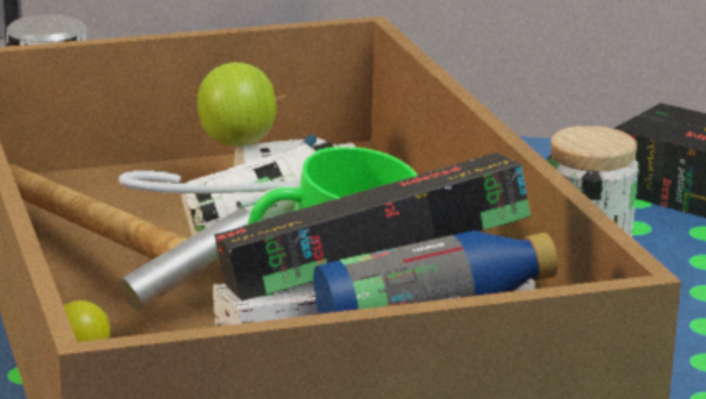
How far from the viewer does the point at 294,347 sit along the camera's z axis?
113.2cm

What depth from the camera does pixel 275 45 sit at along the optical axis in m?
1.691

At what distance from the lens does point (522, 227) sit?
1413 mm

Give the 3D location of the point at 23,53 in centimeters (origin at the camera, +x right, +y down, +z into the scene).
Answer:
(-28.9, -12.9, 162.1)

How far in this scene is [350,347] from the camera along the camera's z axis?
1144mm

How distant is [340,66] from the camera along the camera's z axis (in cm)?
171.9

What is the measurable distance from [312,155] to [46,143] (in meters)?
0.370

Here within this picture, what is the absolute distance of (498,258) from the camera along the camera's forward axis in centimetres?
120.7

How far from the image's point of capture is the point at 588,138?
58.21 inches

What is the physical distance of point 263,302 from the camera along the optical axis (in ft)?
4.013

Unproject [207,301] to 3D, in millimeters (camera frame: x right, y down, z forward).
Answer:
(-112, 78, 1427)

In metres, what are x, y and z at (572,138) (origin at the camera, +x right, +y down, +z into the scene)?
(0.172, -0.048, 1.478)

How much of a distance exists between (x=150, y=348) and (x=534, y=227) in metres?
0.391

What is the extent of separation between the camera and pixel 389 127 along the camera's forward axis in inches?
66.88
